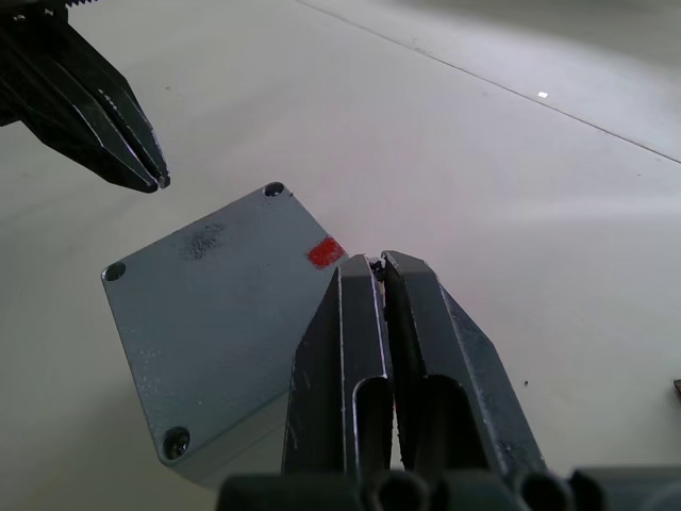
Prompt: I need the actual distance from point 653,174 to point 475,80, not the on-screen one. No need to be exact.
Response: Around 13 centimetres.

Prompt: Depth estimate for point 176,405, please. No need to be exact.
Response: It's 10 centimetres away.

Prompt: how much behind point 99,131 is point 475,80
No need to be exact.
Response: Estimated 15 centimetres.

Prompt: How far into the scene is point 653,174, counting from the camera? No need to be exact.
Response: Roughly 20 centimetres from the viewpoint.

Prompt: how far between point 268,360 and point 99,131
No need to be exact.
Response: 9 centimetres or so.

